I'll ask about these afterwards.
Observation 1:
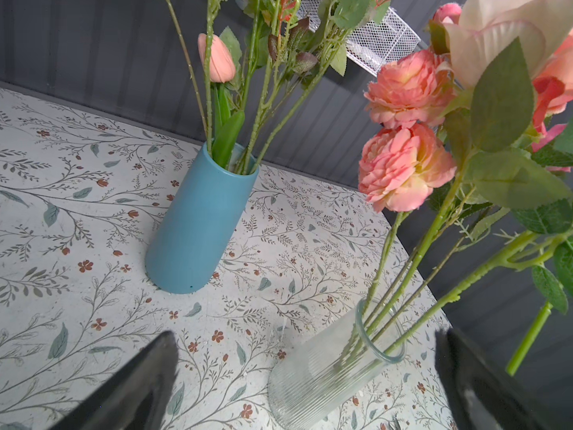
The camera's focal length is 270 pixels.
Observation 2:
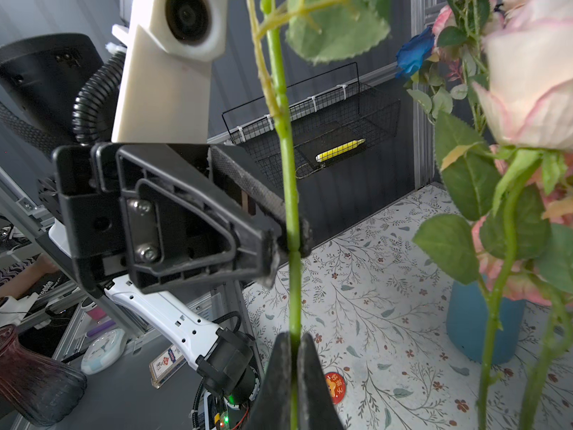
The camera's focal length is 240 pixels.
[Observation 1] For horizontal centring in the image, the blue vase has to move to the right.
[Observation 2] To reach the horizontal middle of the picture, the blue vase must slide left.
